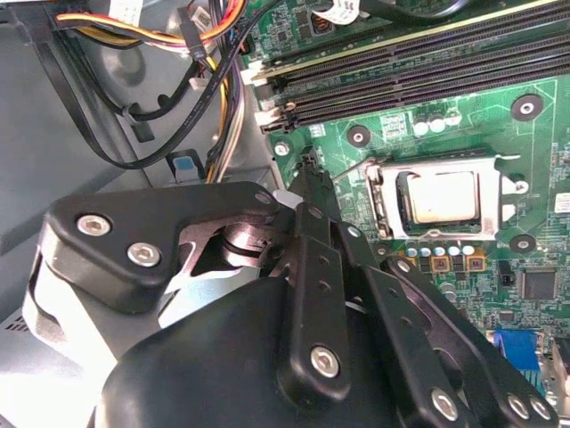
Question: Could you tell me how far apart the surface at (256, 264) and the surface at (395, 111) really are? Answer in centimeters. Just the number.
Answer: 10.9

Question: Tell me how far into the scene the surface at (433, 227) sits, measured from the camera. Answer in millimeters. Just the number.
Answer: 197

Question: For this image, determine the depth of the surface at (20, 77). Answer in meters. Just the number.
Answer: 0.184

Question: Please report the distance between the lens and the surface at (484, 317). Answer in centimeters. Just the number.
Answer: 22.5

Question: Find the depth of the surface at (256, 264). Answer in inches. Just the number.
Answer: 4.6

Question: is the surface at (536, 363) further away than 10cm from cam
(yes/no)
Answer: yes

